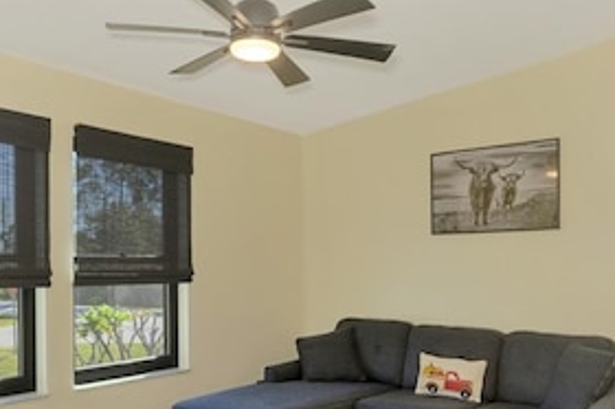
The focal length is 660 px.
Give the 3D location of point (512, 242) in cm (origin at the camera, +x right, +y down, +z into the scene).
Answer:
(140, 28, 454)

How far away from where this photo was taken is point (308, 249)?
18.1 ft

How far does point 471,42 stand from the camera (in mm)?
4032

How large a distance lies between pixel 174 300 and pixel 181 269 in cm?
25

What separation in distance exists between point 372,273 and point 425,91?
1430 millimetres

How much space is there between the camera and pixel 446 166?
190 inches

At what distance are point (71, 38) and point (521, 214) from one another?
302 centimetres

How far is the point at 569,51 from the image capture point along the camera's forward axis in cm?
440

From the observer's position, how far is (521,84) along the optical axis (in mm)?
4605

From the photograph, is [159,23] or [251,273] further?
[251,273]

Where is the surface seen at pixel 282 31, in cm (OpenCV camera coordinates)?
(-10, -64, 253)

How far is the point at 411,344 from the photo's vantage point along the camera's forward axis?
4.65 m

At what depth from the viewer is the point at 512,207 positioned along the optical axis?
180 inches

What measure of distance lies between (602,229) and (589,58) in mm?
1098

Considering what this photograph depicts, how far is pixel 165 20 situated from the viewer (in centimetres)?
329

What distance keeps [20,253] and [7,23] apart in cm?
118

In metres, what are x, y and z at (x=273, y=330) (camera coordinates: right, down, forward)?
(-0.28, 1.03, 5.17)

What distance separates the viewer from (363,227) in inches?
206

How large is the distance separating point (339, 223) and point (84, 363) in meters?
2.35

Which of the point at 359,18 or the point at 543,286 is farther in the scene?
the point at 543,286
